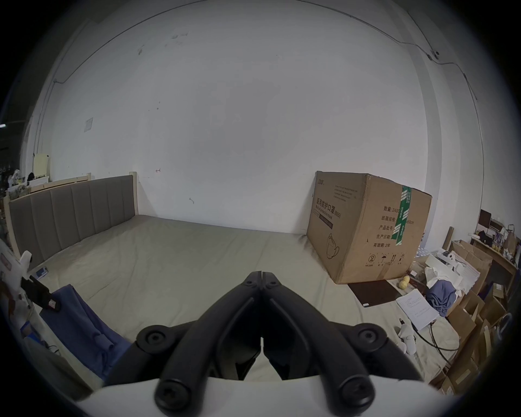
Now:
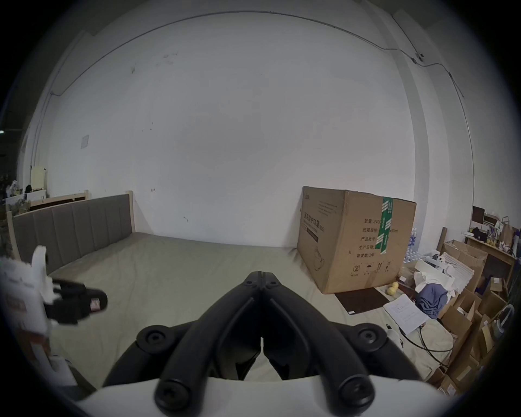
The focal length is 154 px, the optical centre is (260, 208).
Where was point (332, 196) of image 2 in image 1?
[351, 180]
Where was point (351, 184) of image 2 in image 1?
[365, 172]
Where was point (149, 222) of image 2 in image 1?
[153, 204]
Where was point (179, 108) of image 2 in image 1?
[188, 87]
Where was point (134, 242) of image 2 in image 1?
[137, 225]
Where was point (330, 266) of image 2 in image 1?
[347, 254]
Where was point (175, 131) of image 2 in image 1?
[182, 110]
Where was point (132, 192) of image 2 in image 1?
[135, 173]
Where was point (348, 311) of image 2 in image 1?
[362, 303]
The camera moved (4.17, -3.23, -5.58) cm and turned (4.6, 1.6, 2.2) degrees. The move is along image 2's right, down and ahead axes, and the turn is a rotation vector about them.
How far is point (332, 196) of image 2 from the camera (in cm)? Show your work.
Same point in image 1: (351, 180)
Lens distortion: too large to triangulate
Depth by eye ≈ 67.6 cm
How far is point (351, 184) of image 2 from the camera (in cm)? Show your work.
Same point in image 1: (365, 172)
Lens distortion: too large to triangulate
Depth by eye ≈ 118.2 cm
